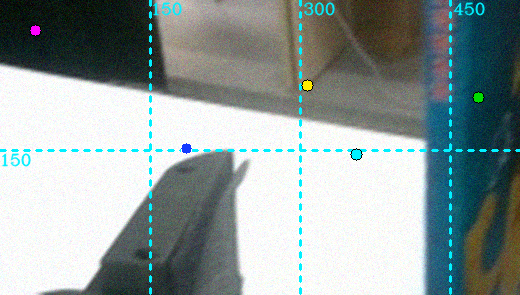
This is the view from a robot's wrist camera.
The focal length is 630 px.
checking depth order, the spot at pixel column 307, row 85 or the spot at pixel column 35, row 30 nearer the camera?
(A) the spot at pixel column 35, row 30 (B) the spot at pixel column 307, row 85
A
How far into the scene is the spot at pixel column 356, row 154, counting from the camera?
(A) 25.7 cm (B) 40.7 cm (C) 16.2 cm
B
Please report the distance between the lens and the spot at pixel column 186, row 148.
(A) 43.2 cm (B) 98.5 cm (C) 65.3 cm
A
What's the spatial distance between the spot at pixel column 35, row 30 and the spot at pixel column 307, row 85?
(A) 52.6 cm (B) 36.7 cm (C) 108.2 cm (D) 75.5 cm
D
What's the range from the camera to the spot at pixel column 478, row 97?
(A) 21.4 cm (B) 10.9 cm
B
